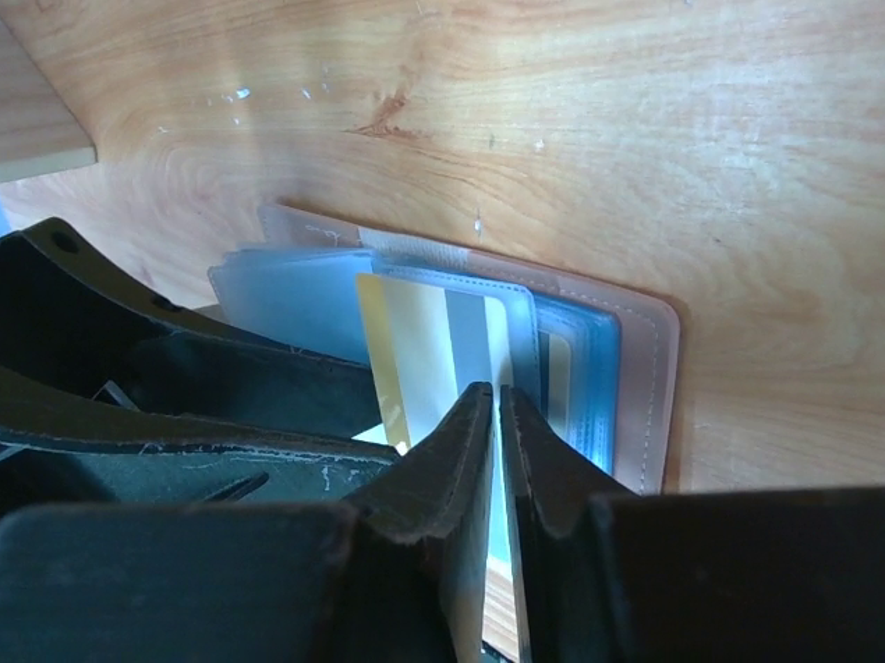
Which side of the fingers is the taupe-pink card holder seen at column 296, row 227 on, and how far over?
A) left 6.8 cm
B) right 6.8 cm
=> A
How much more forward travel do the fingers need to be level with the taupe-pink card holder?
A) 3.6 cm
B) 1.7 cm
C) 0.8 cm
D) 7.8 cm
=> D
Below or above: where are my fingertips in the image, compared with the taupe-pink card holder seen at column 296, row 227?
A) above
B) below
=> B
